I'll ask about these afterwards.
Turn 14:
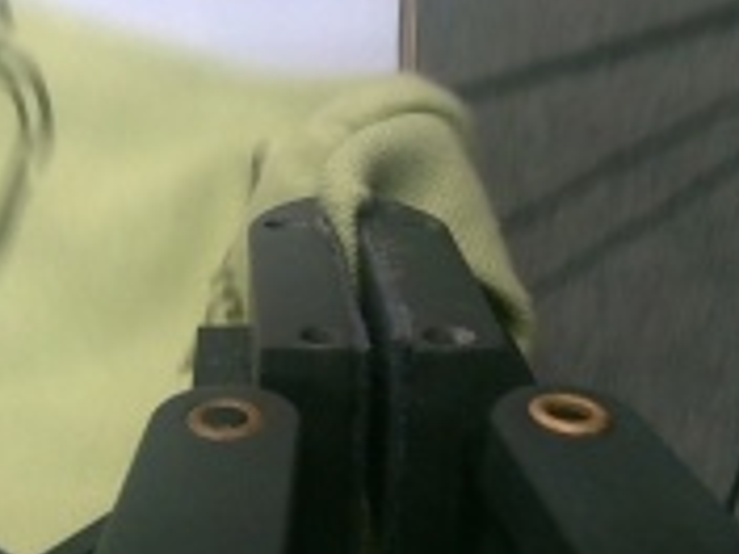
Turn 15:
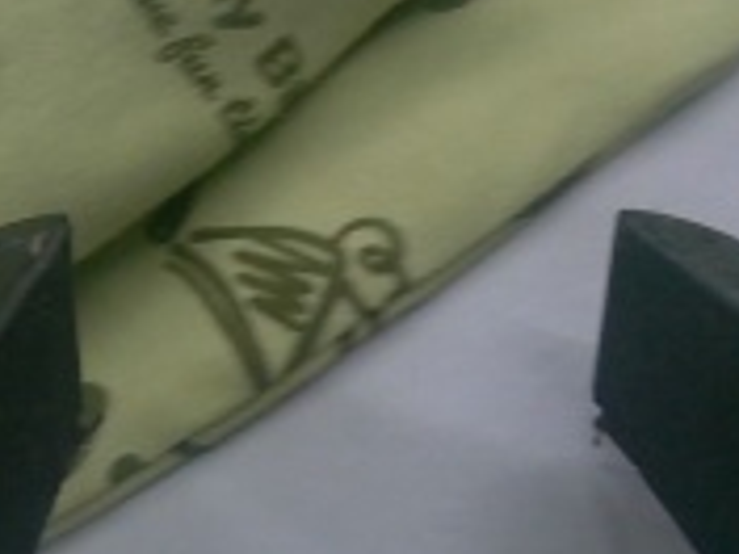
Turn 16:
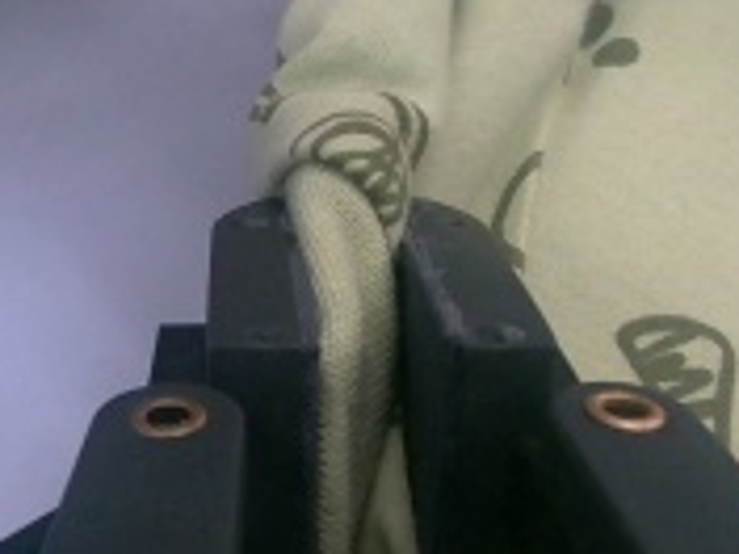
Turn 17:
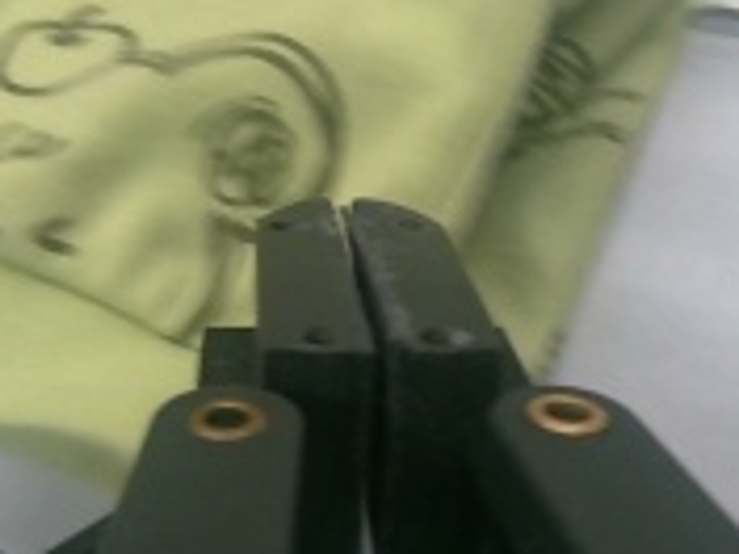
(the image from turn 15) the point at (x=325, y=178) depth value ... 131 mm.
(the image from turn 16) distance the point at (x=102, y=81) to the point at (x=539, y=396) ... 131 mm.
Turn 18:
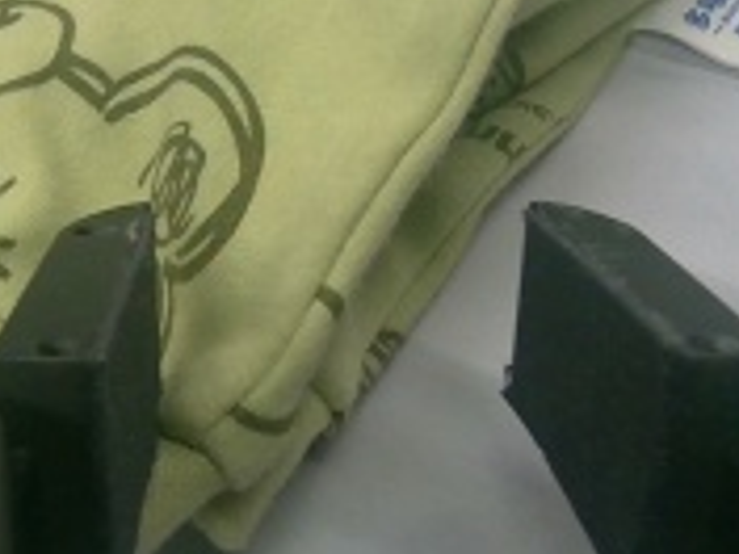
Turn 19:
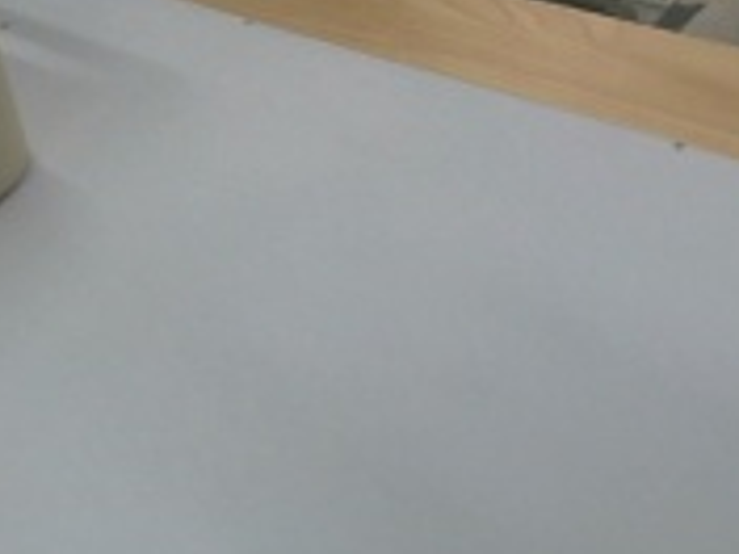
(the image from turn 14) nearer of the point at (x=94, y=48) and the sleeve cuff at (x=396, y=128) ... The sleeve cuff at (x=396, y=128).
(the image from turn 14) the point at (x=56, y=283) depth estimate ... 121 mm.
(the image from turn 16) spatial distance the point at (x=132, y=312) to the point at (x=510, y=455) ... 82 mm.
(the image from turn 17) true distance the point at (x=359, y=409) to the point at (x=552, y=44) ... 85 mm.
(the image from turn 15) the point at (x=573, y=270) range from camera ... 119 mm.
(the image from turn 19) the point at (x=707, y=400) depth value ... 249 mm.
